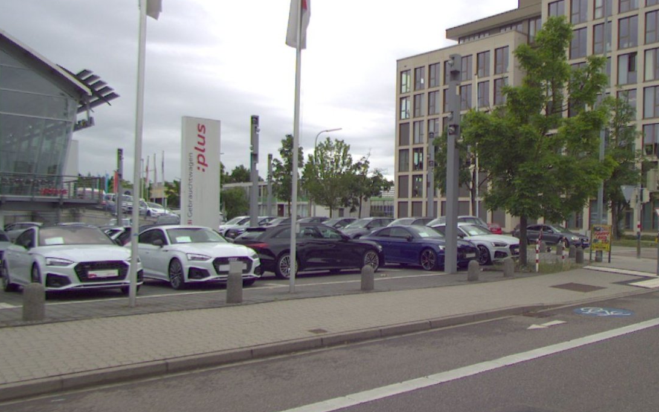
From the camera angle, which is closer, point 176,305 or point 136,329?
point 136,329

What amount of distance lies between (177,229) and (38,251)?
325cm

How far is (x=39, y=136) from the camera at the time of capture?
30904 mm

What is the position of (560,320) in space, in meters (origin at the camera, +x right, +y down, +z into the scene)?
(3.62, 1.72, 9.10)

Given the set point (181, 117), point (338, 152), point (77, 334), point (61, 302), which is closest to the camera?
point (77, 334)

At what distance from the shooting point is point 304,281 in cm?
1477

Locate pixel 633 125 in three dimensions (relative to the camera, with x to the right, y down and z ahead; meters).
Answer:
(24.39, -6.17, 46.72)

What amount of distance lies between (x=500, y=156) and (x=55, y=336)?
13.1 m

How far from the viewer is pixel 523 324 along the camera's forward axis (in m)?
8.77

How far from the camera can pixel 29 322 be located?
7.96m

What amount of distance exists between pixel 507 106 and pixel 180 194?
393 inches

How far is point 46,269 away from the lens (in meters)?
11.0

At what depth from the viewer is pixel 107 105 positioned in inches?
1101

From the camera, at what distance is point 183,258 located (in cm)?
1269

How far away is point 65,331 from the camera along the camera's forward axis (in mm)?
7504

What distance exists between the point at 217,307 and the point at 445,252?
9006mm

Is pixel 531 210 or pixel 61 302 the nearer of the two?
pixel 61 302

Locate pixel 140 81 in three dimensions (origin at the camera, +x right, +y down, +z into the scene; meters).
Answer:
(-2.97, -1.89, 9.79)

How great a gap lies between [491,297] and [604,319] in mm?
2309

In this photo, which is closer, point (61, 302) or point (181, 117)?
point (61, 302)

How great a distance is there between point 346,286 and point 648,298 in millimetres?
6078

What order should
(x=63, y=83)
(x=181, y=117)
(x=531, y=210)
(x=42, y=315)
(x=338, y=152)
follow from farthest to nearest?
(x=338, y=152) > (x=63, y=83) > (x=181, y=117) > (x=531, y=210) > (x=42, y=315)

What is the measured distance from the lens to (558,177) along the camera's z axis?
1806 cm
